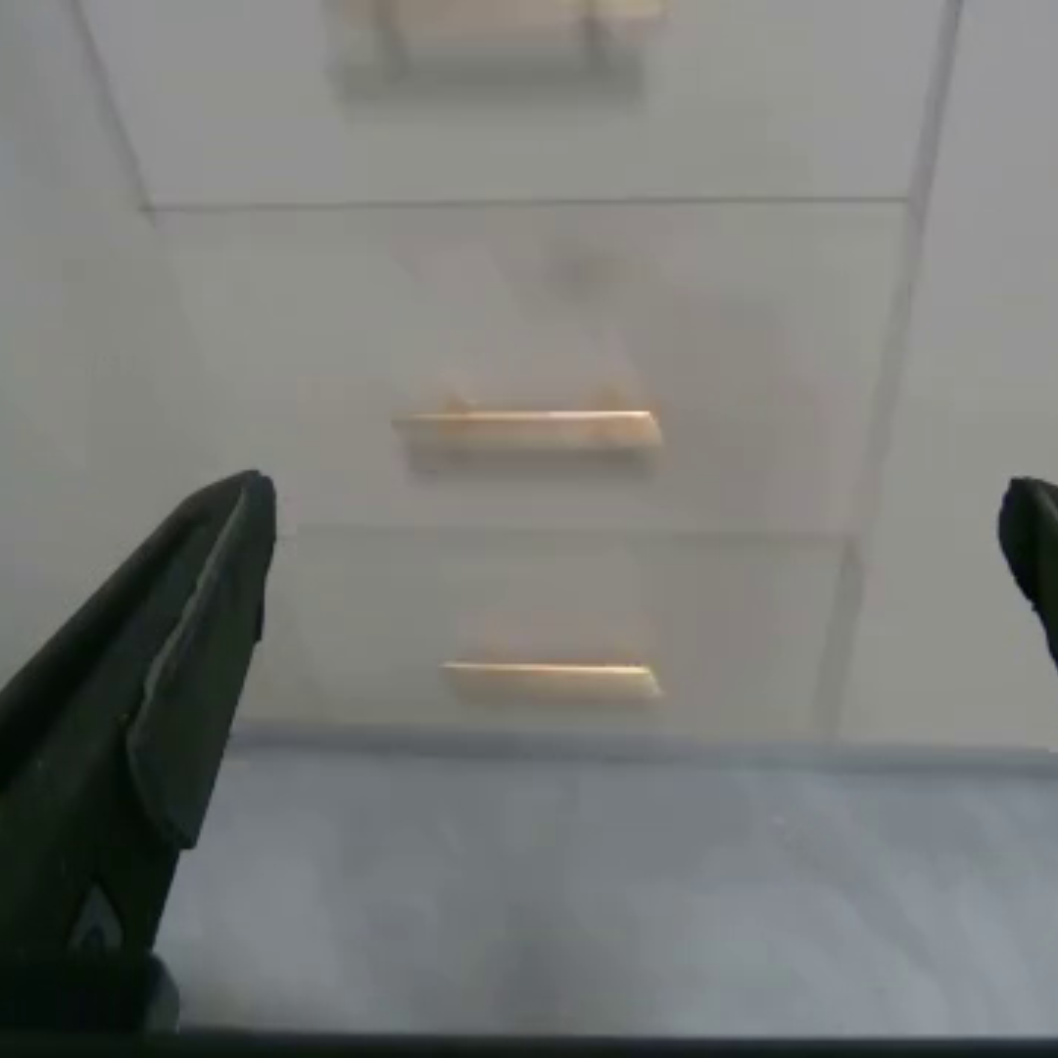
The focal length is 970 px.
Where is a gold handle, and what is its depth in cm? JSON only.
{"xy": [542, 680], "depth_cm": 68.0}
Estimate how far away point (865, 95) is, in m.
0.424
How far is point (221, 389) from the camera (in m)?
0.566
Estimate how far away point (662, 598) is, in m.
0.631
